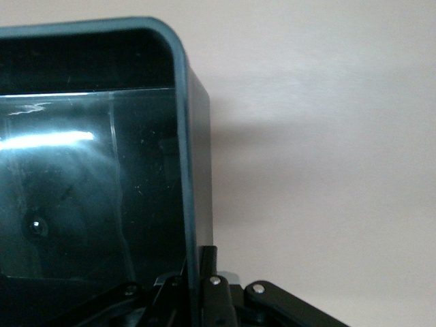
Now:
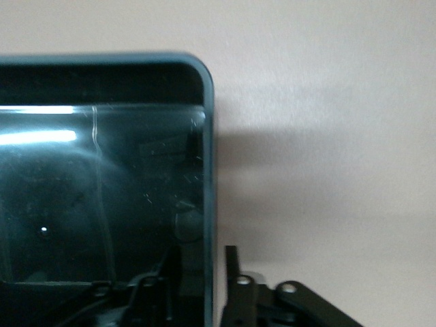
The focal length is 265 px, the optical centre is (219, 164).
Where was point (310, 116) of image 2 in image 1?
[374, 99]
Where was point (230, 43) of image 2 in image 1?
[316, 51]
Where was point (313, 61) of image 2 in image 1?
[377, 60]
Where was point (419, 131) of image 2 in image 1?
out of view
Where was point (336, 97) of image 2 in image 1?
[394, 85]
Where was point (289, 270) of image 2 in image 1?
[361, 210]
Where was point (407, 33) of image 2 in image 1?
out of view
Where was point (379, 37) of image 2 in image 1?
[425, 39]
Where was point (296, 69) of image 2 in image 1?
[364, 66]
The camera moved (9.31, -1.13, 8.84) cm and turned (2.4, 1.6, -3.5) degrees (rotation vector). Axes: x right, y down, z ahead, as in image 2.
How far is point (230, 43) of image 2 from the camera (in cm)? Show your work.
Same point in image 1: (316, 51)
Lens distortion: small
With the camera's turn undone = (316, 51) rotated by (-2.4, -1.6, 3.5) degrees = (312, 71)
Shift in x = 312 - 230 = 82 px
Pixels from centre = 312 - 219 = 93 px
Depth = (focal length * move right - pixels from centre * move ahead) / shift = (265 * 9.31 - 93 * 8.84) / 82 = (2467.15 - 822.12) / 82 = 1645.03 / 82 = 20.1 cm
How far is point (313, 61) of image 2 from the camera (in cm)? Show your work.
Same point in image 1: (377, 60)
Lens distortion: small
With the camera's turn undone = (377, 60) rotated by (-2.4, -1.6, 3.5) degrees = (370, 83)
Shift in x = 370 - 313 = 57 px
Pixels from centre = 370 - 219 = 151 px
Depth = (focal length * move right - pixels from centre * move ahead) / shift = (265 * 9.31 - 151 * 8.84) / 57 = (2467.15 - 1334.84) / 57 = 1132.31 / 57 = 19.9 cm
